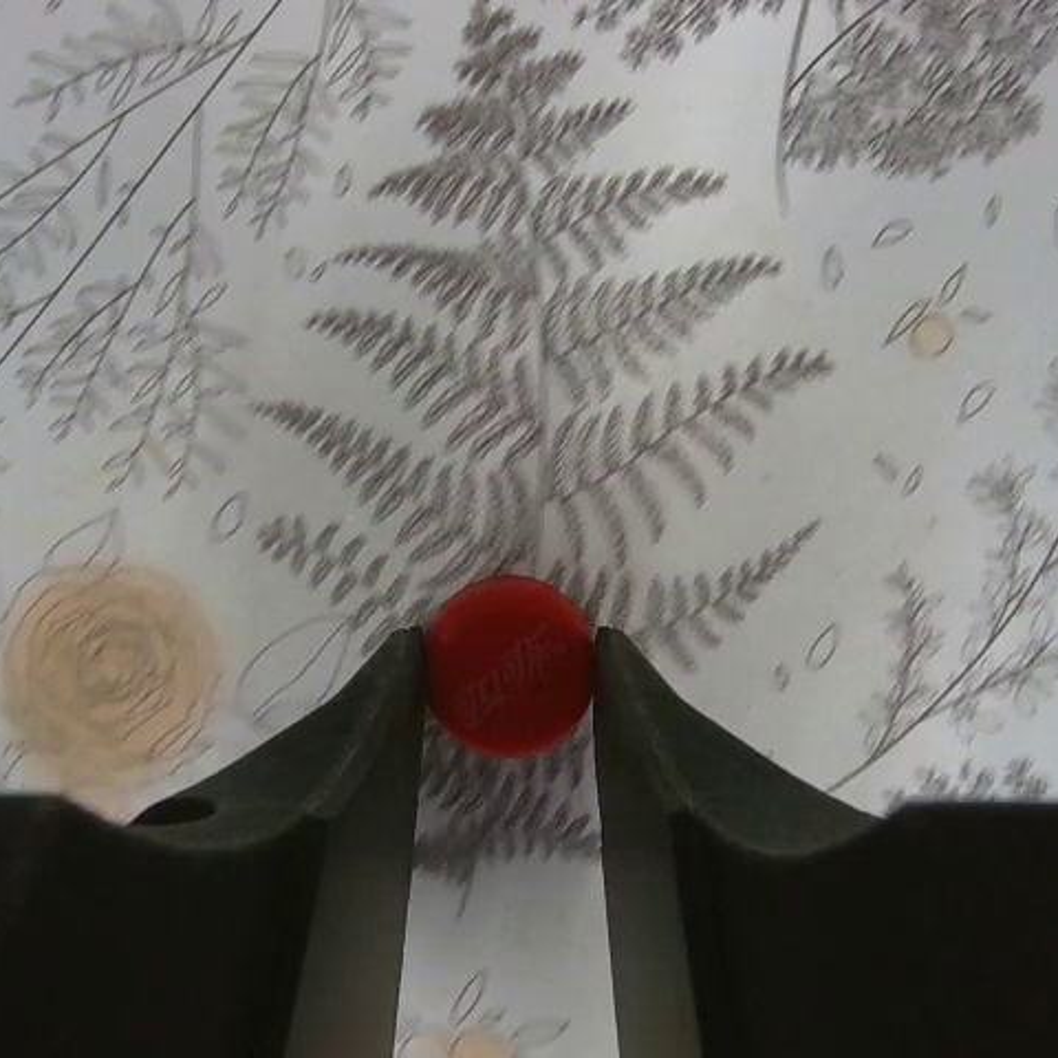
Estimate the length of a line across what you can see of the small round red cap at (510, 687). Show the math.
True size ≈ 3.0 cm
Edges: (510, 576), (510, 759)
Size in the image = 759 − 576 = 183 px
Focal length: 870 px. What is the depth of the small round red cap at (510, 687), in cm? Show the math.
Depth = focal length × true size ÷ size in the image = 870 × 3.0 ÷ 183 = 14.3 cm
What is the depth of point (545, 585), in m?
0.146
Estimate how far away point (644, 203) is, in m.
0.152
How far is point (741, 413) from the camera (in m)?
0.154
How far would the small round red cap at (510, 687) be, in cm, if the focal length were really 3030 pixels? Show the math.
Depth = focal length × true size ÷ size in the image = 3030 × 3.0 ÷ 183 = 49.7 cm
